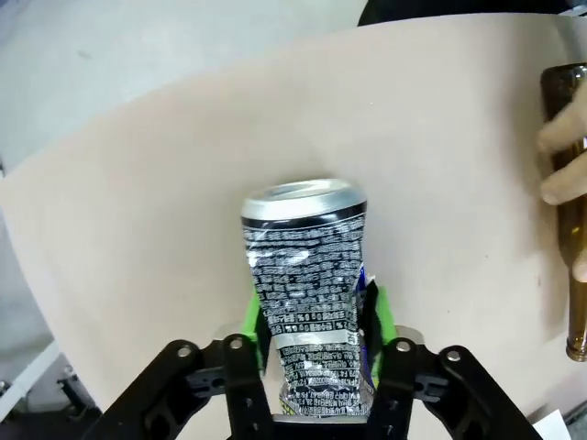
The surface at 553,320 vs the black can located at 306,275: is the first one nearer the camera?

No

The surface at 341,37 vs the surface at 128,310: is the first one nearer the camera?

Yes

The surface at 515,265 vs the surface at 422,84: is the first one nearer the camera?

No

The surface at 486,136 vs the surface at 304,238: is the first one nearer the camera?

No

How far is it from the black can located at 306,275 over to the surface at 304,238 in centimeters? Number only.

1.6

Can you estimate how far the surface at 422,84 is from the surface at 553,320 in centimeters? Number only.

19.0

